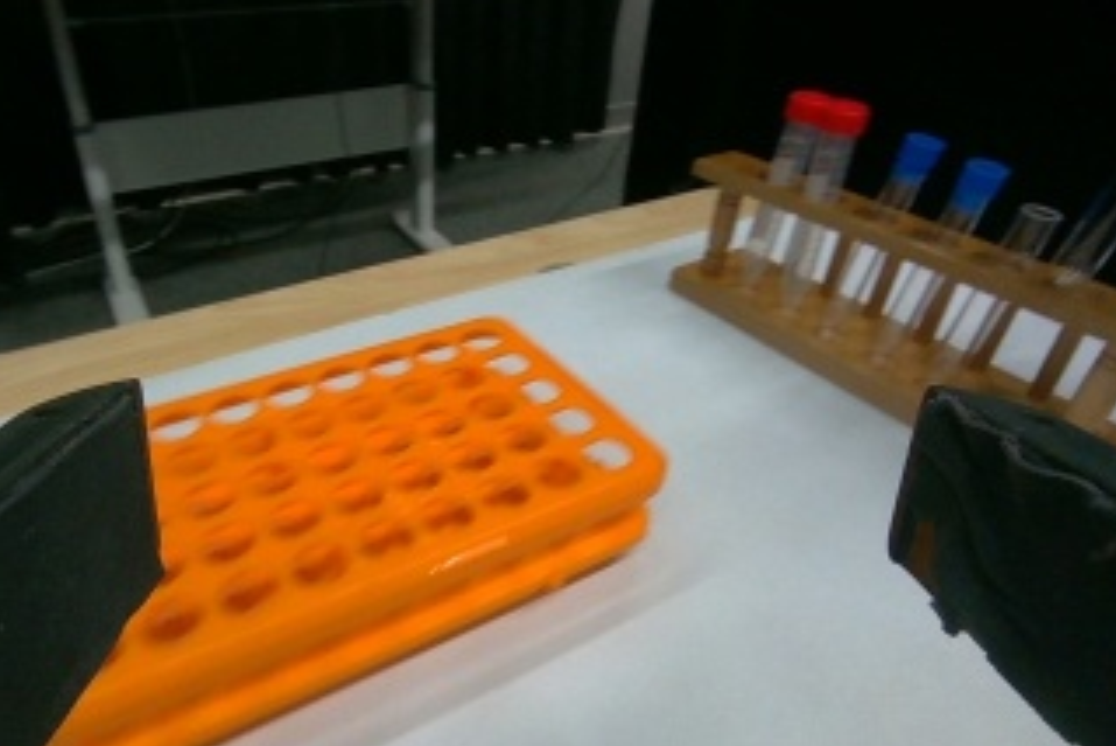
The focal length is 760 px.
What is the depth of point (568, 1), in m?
2.381
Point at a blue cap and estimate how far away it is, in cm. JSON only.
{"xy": [984, 173], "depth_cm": 33.0}
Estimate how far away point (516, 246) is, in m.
0.586
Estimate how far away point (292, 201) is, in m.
2.182
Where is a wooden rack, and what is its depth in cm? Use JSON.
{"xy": [823, 327], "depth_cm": 41.9}
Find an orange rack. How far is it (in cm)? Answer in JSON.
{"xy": [404, 481], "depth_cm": 27.4}
